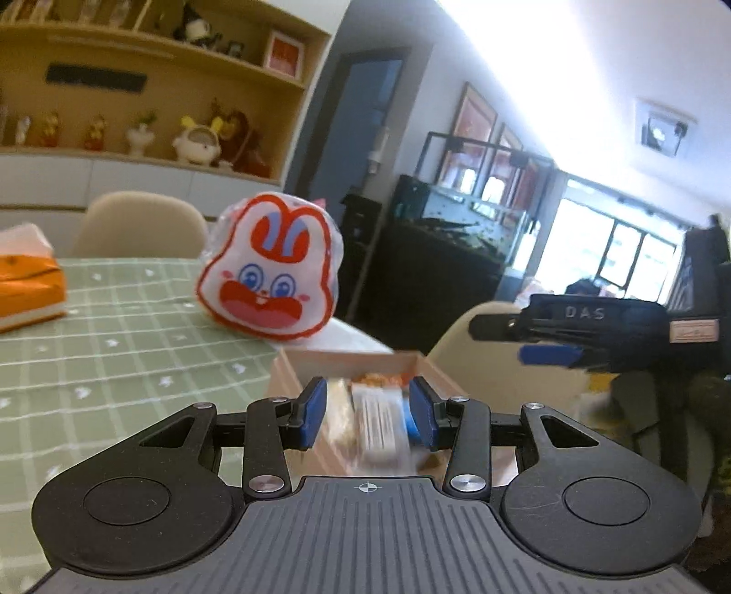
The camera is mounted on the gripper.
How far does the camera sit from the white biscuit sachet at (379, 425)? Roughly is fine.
About 12 inches.
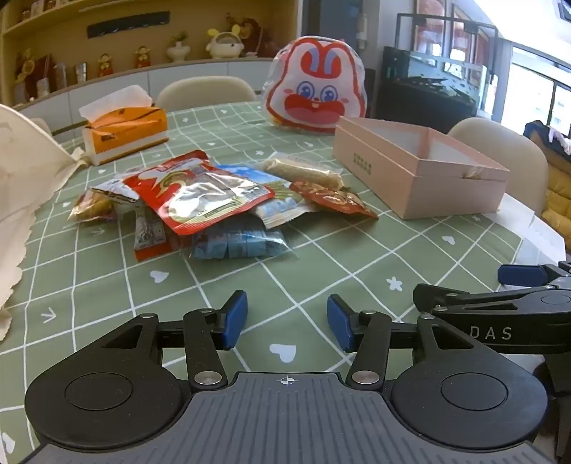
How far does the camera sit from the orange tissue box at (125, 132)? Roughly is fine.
About 15 inches.
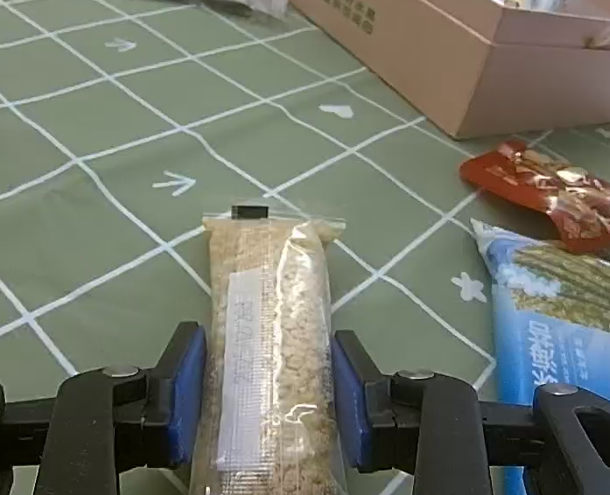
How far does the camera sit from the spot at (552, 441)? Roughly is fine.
About 3 inches.
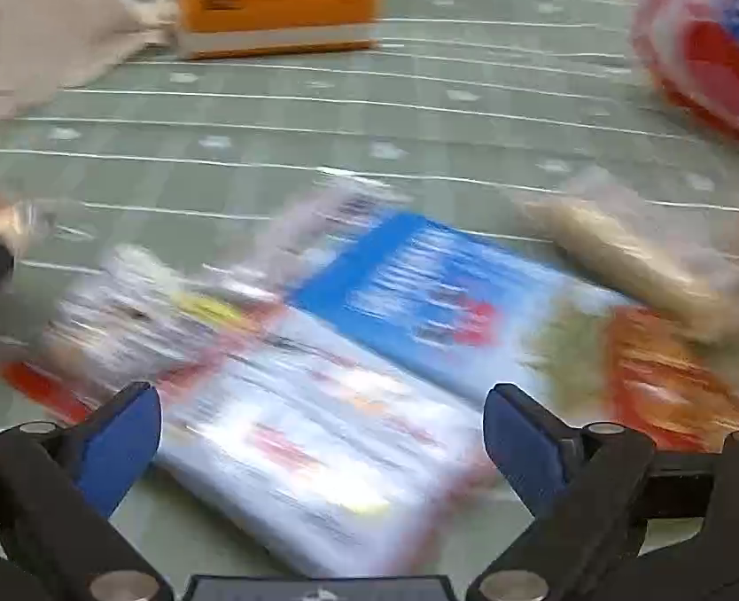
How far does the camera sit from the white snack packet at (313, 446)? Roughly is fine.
About 8 inches.
